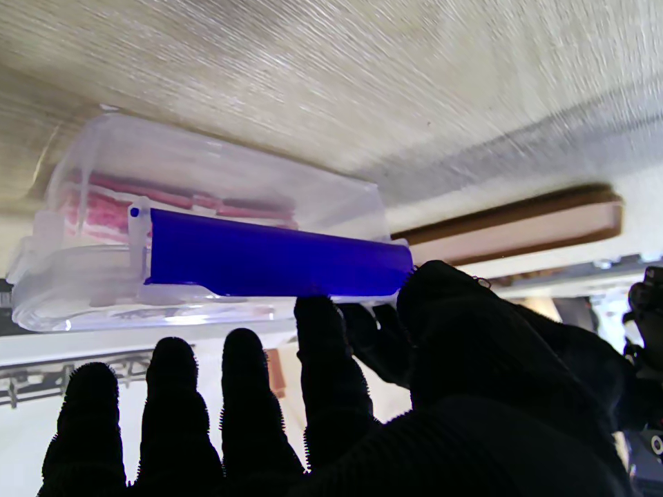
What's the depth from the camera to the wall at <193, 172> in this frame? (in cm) About 19.2 cm.
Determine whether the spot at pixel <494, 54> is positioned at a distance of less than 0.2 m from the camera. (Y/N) Y
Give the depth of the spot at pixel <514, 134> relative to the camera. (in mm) Maybe 212 mm.
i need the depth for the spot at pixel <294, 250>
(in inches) Looks like 5.8 in.
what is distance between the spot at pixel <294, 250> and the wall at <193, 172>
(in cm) Best guess: 8.3 cm.
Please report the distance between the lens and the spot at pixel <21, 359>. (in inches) Roughly 15.1 in.
